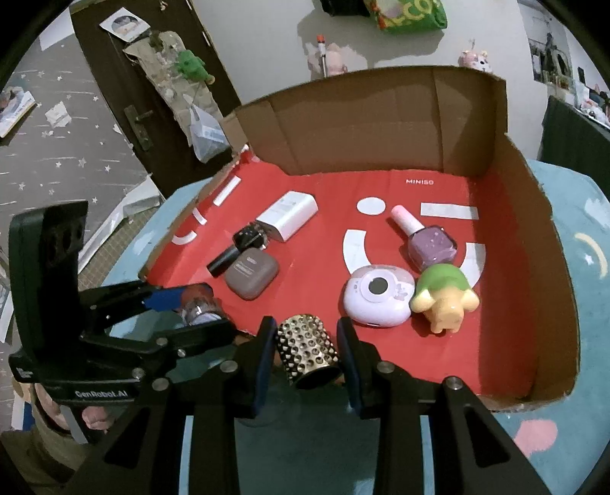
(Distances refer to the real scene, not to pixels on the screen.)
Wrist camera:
[request] dist pixel (490,382) to pixel (390,131)?
[reply] About 27.1 cm
[request] How far into the scene is pixel (365,433), counting from the camera?
[reply] About 11.6 cm
[request] Find the real distance, not the image one, between pixel (272,297) and pixel (307,74).
[reply] About 130.5 cm
